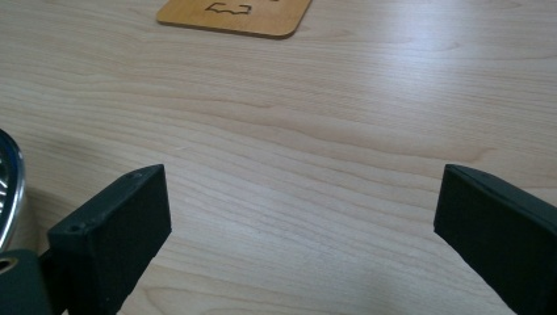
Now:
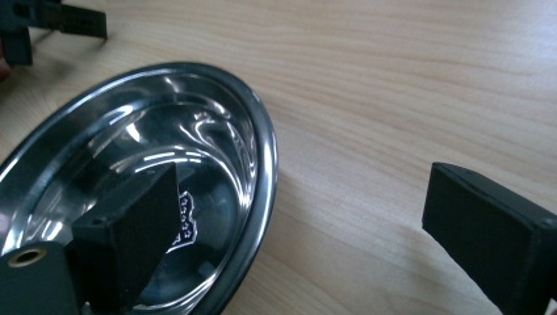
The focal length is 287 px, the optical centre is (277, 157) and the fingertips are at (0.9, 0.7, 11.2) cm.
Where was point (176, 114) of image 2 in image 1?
out of view
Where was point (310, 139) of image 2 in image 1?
[107, 174]
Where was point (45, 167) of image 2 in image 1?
out of view
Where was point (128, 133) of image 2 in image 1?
out of view
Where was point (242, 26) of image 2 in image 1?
[62, 75]
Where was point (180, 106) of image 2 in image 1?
out of view
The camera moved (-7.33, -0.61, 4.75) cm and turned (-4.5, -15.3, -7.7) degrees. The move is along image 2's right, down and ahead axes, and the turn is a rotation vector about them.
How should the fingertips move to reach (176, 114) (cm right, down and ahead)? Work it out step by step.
Same point in image 1: out of view, so can't triangulate
Depth by eye: about 15.2 cm
Right of the camera = (x - centre x) * depth / focal length = (176 - 277) * 15.2 / 287 = -5.3 cm
Down from the camera = (y - centre y) * depth / focal length = (114 - 157) * 15.2 / 287 = -2.3 cm
Offset = (right, down, depth) - fingertips = (-5.3, -2.3, 15.2) - (0.9, 0.7, 11.2) = (-6.2, -3.0, 4.0) cm
Is that point where the fingertips would close? no
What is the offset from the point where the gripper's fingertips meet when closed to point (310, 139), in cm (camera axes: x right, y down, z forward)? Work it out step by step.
Same point in image 1: (107, 174)
Lens distortion: small
With the camera's turn undone = (107, 174) rotated by (4.5, 15.3, 7.7) degrees = (199, 135)
Parallax in x = 199 - 310 = -111 px
Pixels from centre = 199 - 277 = -78 px
Depth = (focal length * move right - pixels from centre * move ahead) / parallax = (287 * (-7.33) - (-78) * 4.75) / (-111) = (-2103.71 - (-370.5)) / (-111) = -1733.21 / (-111) = 15.6 cm
Right of the camera = (x - centre x) * depth / focal length = (310 - 277) * 15.6 / 287 = 1.8 cm
Down from the camera = (y - centre y) * depth / focal length = (139 - 157) * 15.6 / 287 = -1.0 cm
Offset = (right, down, depth) - fingertips = (1.8, -1.0, 15.6) - (0.9, 0.7, 11.2) = (0.9, -1.7, 4.4) cm
Is that point where the fingertips would close? no
